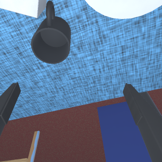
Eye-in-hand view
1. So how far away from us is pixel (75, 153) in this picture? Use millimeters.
2631mm from the camera.
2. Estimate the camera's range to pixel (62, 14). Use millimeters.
Approximately 287mm.
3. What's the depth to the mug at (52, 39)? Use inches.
12.6in, roughly.
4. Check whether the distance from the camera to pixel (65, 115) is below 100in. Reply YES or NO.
YES
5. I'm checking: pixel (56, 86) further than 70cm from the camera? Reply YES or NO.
NO
